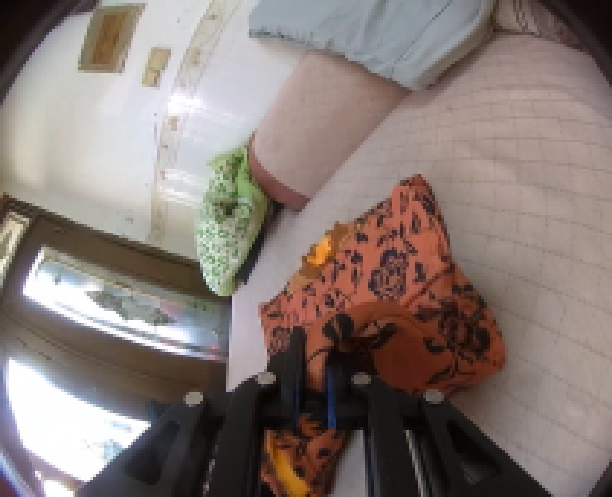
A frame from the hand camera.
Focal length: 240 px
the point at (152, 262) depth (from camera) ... 119 centimetres
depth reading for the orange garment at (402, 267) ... 27 centimetres
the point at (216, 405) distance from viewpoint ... 7 centimetres
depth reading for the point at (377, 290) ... 30 centimetres
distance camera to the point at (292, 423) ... 7 centimetres
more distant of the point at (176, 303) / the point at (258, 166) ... The point at (176, 303)
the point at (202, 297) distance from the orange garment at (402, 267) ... 129 centimetres
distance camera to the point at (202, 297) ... 130 centimetres
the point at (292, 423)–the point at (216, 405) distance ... 3 centimetres
